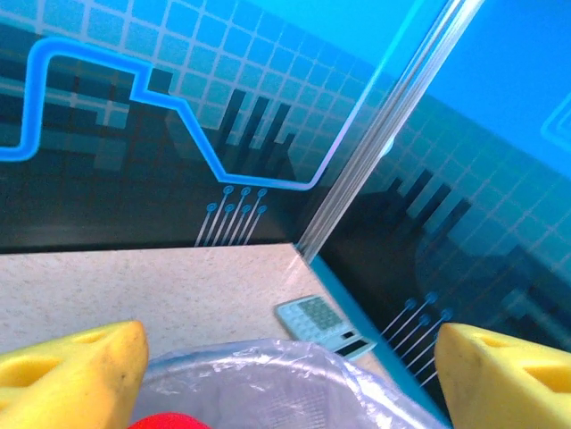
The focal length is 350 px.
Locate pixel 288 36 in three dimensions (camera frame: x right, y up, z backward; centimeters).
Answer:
(0.4, 24.4, -47.6)

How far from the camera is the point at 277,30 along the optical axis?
1.519 ft

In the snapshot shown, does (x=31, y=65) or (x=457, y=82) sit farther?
(x=457, y=82)

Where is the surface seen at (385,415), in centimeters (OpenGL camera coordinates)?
(5.0, -10.1, -17.2)

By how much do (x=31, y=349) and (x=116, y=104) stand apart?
410 mm

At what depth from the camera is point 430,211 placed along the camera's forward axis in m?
0.62

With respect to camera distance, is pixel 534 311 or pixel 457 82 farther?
pixel 457 82

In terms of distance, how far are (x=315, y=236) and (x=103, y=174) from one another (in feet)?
1.52

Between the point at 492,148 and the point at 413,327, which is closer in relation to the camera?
the point at 492,148

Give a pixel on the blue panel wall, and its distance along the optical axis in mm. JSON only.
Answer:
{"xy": [179, 107], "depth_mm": 463}

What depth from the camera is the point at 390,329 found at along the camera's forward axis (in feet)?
2.19

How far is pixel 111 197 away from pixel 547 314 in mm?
639

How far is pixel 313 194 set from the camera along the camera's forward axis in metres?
0.73

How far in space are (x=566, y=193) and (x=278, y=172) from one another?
1.421 ft

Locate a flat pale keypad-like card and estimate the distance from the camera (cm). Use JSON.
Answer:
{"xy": [321, 324], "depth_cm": 59.4}

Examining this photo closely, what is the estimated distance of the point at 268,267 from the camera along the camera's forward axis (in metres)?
0.69

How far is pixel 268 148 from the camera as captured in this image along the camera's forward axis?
58.7cm

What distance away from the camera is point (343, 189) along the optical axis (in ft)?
2.40

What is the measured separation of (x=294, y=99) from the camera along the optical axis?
1.803 feet
